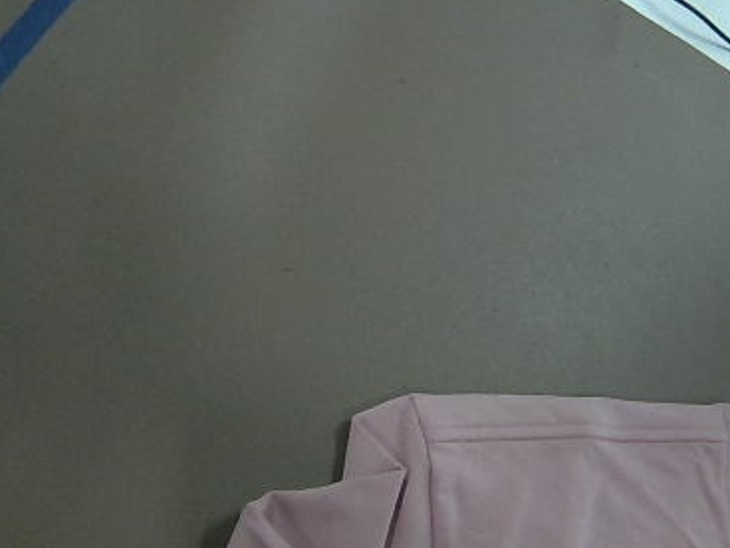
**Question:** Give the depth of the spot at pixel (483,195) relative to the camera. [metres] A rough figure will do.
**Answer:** Approximately 0.35 metres.

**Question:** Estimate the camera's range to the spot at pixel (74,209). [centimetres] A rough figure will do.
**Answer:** Approximately 29 centimetres.

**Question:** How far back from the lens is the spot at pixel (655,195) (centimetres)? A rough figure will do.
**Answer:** Approximately 39 centimetres.

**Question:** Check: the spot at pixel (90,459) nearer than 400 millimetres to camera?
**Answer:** Yep.

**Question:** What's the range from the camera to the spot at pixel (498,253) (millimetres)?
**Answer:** Approximately 346 millimetres.

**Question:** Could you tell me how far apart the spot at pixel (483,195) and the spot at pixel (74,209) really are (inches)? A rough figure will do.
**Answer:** Approximately 6 inches.

